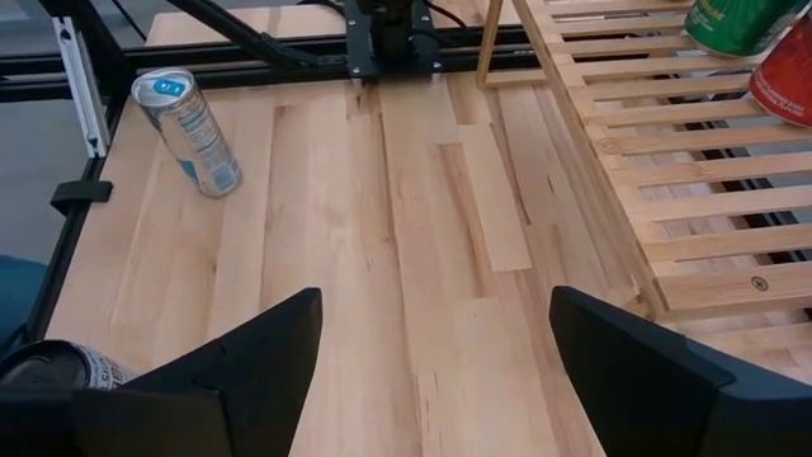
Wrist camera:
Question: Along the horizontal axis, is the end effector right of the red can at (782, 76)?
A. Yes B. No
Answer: B. No

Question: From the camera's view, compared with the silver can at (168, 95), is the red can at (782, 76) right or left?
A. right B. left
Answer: A. right

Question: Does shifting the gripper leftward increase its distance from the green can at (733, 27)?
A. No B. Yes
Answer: B. Yes

